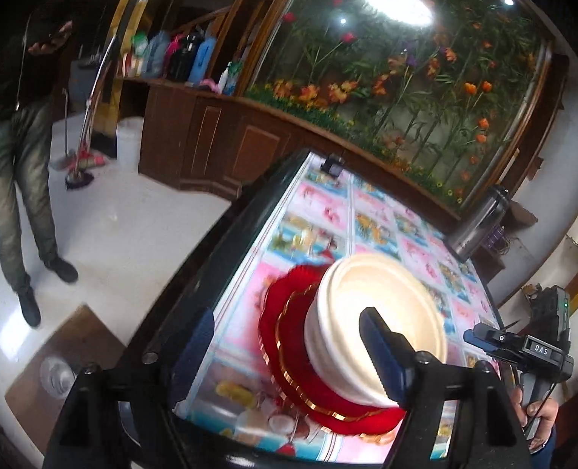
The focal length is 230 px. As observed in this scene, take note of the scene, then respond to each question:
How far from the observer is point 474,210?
1.983 feet

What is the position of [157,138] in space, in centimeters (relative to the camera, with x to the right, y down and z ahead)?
(-89.9, -67.1, 131.3)

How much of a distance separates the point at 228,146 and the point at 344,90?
831 mm

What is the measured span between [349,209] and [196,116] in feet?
3.928

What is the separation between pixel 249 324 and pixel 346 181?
572 millimetres

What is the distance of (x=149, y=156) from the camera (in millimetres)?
1402

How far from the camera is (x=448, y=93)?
100.4 centimetres

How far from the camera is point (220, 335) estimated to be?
0.203 metres

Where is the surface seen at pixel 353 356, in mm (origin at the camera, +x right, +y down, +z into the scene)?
(43, 81, 135)

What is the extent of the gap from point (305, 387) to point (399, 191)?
1479 mm

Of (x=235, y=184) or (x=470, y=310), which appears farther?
(x=235, y=184)

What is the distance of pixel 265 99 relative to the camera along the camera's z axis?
1.281m

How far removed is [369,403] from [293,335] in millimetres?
98

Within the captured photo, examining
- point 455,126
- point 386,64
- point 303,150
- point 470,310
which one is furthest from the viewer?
point 455,126

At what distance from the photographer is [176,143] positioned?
1316 millimetres

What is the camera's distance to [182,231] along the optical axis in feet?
4.211

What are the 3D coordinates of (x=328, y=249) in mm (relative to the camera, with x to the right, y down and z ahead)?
(66, 25, 384)

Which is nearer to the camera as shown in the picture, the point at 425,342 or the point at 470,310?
the point at 425,342

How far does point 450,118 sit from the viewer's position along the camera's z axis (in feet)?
3.664

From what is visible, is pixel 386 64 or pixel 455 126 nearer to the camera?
pixel 386 64

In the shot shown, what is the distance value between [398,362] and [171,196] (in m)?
1.662

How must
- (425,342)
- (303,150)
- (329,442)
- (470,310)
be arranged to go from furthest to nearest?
(303,150), (470,310), (425,342), (329,442)

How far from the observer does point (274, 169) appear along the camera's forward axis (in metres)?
0.554
